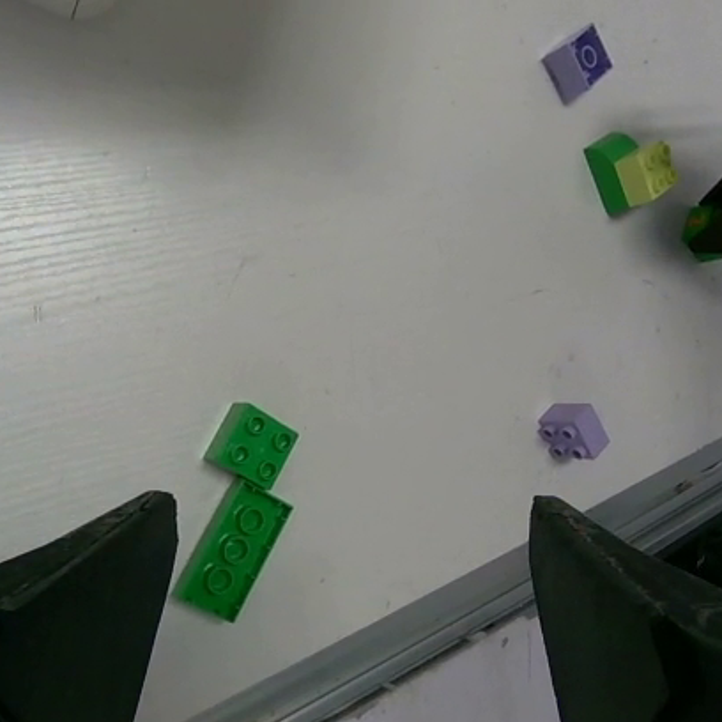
> would the purple lego at pixel (574, 432) be more than 0.1 m across
Reply YES or NO.
NO
> would the green lego at pixel (223, 567) be more than 0.061 m across
Reply YES or NO.
NO
> would the pale yellow-green lego at pixel (648, 176) be more than 0.02 m across
Reply YES or NO.
YES
> Sanity check: how long is the green lego at pixel (223, 567) really in metres?
approximately 0.064 m
> Which of these is closer to the viewer: the green lego at pixel (223, 567) or the pale yellow-green lego at pixel (648, 176)?
the green lego
> If I drew a straight line from the purple lego at pixel (574, 432) to the green lego at pixel (223, 567), how long would it be in metres?
approximately 0.233 m
